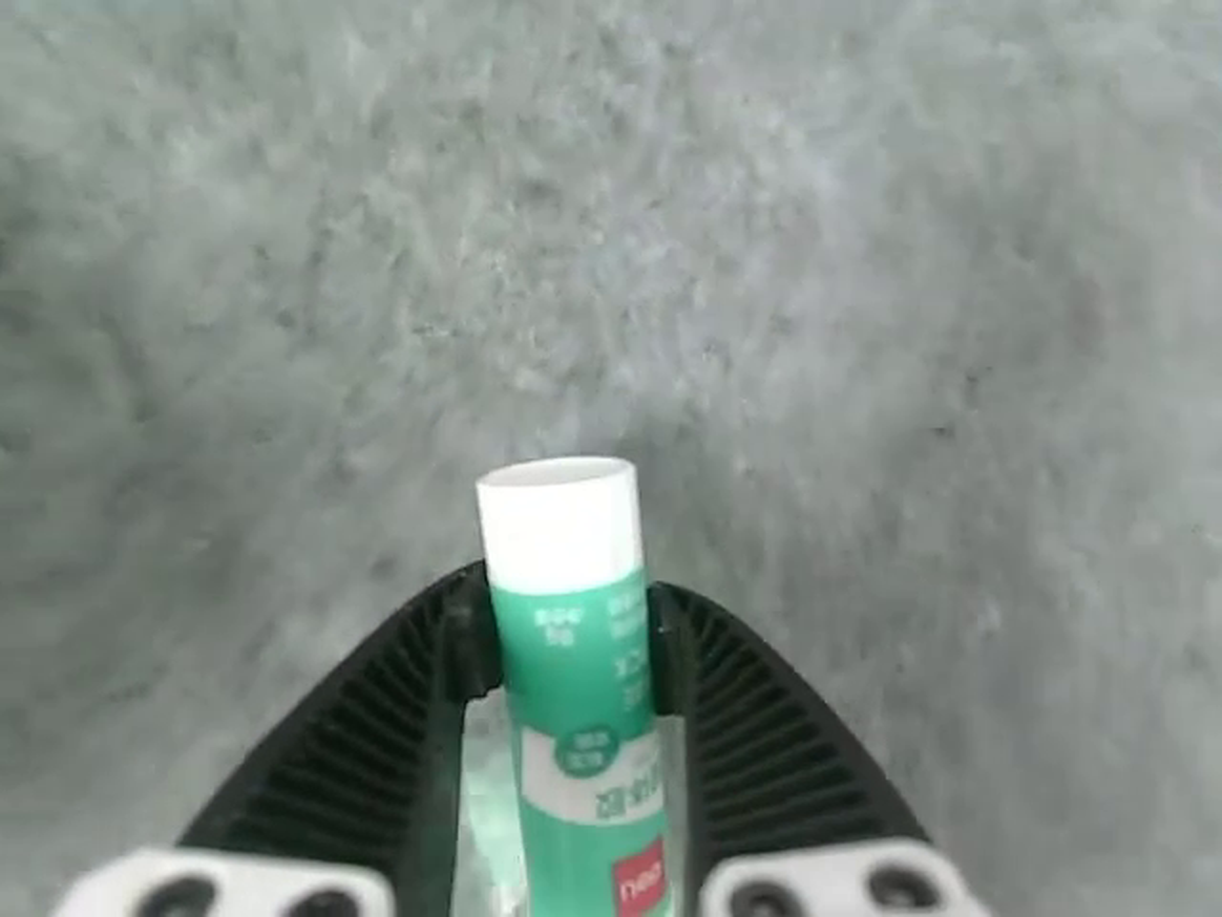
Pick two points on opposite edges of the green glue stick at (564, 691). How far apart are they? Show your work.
Real span: about 2.0 cm
Edge pixels: (508, 697), (652, 683)
Apparent span = sqrt((652 - 508)^2 + (697 - 683)^2) = 145 px
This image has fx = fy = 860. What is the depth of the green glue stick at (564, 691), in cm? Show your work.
Depth = focal length * real span / apparent span = 860 * 2.0 / 145 = 11.9 cm
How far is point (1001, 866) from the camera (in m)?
0.17
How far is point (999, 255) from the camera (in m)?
0.15
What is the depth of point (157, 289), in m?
0.13
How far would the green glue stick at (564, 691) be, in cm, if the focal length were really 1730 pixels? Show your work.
Depth = focal length * real span / apparent span = 1730 * 2.0 / 145 = 23.9 cm
